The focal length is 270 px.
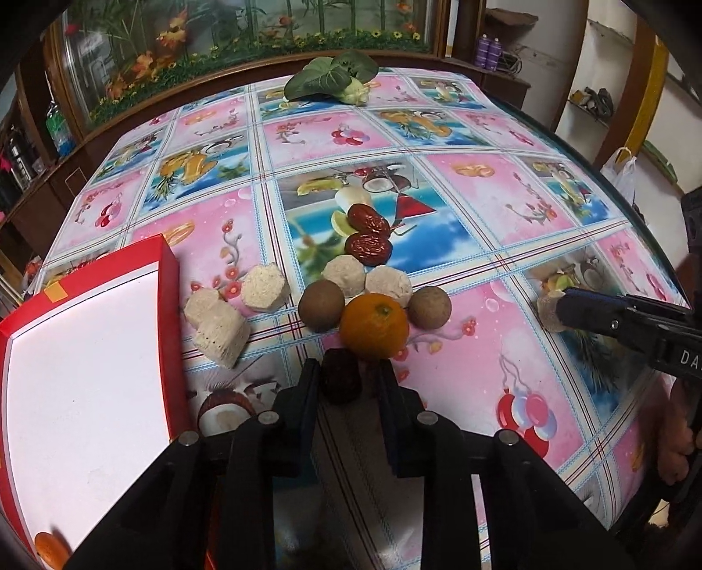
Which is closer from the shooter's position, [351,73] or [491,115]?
[351,73]

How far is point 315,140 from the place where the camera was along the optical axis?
25.3 cm

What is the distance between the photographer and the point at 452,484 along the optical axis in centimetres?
5.0

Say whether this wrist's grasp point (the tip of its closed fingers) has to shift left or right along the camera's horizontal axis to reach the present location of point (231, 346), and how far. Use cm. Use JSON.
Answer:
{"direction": "left", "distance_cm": 5.5}

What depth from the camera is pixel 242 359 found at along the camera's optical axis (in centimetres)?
13.2

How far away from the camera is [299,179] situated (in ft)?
0.69

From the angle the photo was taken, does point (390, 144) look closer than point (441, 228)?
No

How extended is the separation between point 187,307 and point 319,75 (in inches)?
14.47

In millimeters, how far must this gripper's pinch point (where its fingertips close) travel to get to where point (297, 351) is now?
27

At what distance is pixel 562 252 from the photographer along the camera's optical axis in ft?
0.58

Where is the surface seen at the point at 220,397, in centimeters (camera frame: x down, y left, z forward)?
(5.1, 6.5, 12.0)

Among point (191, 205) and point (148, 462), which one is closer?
point (148, 462)

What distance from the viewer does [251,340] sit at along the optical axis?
0.14m

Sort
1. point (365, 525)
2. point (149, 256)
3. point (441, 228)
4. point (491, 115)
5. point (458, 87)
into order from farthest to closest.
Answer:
point (458, 87) > point (491, 115) > point (441, 228) > point (149, 256) > point (365, 525)

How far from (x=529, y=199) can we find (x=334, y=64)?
0.33 m

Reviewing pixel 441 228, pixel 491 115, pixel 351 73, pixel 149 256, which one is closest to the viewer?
pixel 149 256

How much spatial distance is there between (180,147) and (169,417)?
352mm

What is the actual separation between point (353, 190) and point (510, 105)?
0.51 meters

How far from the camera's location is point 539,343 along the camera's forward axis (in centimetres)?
13.4

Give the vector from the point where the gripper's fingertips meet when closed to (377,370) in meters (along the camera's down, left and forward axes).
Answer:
(-0.003, -0.013, -0.018)

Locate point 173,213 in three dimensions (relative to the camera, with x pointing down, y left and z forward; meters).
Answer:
(-0.074, 0.155, 0.196)

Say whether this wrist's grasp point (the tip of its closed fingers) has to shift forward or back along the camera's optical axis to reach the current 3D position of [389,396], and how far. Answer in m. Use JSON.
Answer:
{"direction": "back", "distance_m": 0.039}

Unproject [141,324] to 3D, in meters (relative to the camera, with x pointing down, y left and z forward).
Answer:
(0.017, 0.130, 0.134)

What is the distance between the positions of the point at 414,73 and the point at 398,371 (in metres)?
0.58

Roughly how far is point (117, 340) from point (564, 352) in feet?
0.94

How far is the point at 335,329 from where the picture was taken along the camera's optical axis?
0.14 meters

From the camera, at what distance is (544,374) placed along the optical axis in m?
0.12
